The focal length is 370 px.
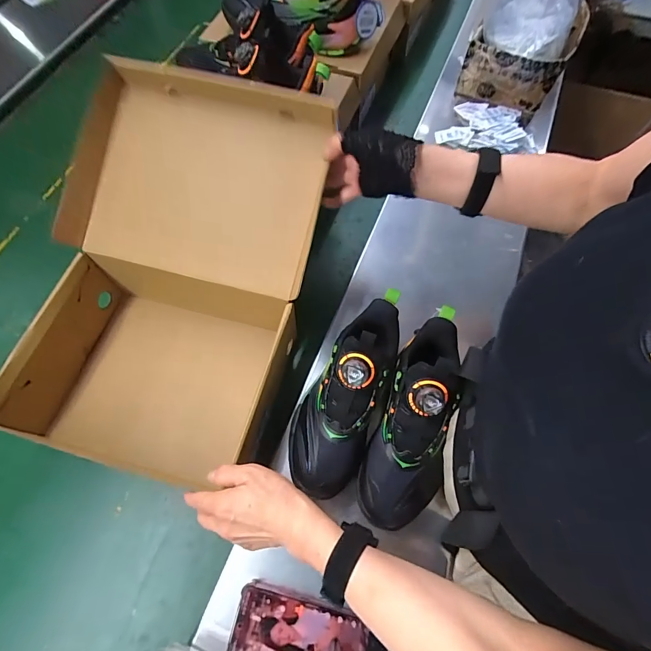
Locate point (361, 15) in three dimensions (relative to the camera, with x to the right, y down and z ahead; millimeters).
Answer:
(59, -497, 596)

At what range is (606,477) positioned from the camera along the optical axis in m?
0.170

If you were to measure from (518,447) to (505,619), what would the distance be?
12.9 cm

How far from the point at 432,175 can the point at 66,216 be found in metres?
0.461

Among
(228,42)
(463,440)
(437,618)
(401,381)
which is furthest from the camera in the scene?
(228,42)

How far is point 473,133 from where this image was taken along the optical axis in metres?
0.682

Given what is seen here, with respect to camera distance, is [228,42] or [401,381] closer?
[401,381]

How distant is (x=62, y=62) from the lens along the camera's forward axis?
2.794 ft

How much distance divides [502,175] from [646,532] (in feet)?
1.113

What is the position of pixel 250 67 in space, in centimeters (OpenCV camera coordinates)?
(-9.5, -32.7, 47.2)

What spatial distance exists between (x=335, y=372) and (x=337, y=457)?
94 millimetres

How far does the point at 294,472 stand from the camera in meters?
0.431

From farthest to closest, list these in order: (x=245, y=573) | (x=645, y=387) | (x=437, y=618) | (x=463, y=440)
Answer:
(x=245, y=573) → (x=463, y=440) → (x=437, y=618) → (x=645, y=387)

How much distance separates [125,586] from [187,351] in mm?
295

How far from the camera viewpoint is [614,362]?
0.178m

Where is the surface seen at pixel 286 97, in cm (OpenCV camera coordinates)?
(-4.8, -28.2, 46.2)

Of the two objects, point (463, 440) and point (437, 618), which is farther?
point (463, 440)

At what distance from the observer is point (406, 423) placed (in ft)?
1.324

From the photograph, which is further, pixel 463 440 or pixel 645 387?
pixel 463 440

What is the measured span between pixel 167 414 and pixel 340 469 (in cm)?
25.6

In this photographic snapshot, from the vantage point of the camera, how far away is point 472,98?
2.402ft

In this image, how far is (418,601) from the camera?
266 millimetres

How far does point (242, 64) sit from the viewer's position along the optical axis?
0.477 metres
